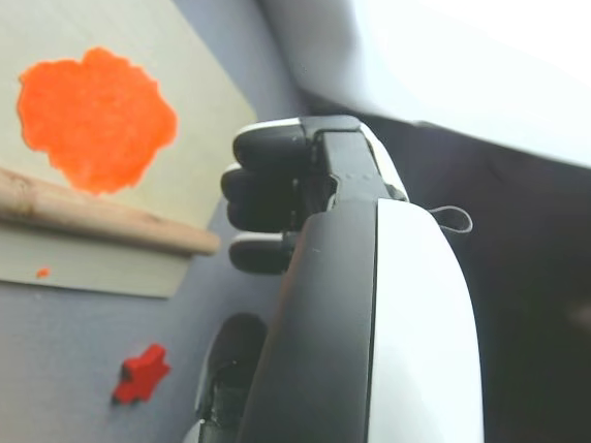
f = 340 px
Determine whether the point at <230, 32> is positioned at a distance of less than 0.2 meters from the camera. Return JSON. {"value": false}
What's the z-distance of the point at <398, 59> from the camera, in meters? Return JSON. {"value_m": 0.360}
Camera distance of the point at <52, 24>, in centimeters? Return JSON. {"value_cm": 19.8}
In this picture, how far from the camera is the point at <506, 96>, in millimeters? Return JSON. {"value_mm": 350}
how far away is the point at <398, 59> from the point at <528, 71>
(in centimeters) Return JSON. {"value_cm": 12.9}
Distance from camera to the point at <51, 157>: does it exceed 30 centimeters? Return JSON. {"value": false}
